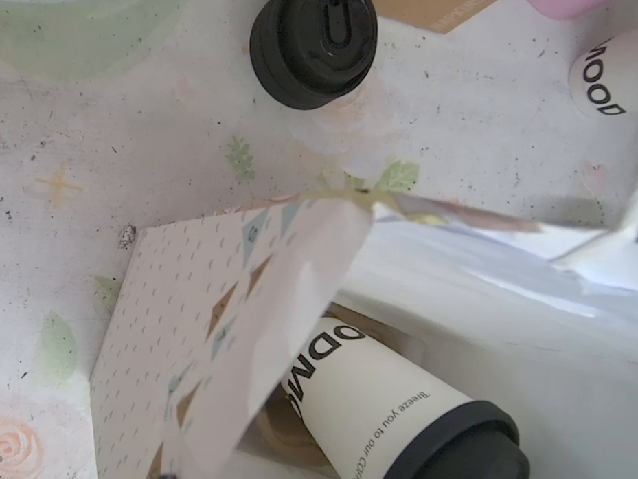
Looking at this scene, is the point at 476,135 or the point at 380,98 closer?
the point at 380,98

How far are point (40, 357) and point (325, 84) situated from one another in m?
0.275

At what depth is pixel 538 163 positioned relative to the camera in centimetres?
51.1

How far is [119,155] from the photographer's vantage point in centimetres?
31.2

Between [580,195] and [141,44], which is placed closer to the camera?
[141,44]

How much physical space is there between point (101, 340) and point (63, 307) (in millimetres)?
35

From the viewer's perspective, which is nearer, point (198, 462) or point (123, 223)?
point (198, 462)

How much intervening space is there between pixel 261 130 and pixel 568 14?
33.7 centimetres

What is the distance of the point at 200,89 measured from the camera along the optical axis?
34.6 cm

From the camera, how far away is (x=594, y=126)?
551 millimetres

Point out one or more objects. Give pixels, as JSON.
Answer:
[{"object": "lidded cup", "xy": [373, 414]}]

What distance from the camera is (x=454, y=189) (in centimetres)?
46.1

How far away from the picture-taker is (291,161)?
381 mm

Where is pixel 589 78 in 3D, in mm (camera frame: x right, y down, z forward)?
(237, -141, 522)

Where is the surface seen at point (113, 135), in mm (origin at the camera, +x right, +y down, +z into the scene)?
(-149, -72, 310)

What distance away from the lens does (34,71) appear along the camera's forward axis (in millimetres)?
285

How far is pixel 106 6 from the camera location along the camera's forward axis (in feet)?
1.028

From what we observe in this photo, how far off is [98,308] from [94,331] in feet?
0.050
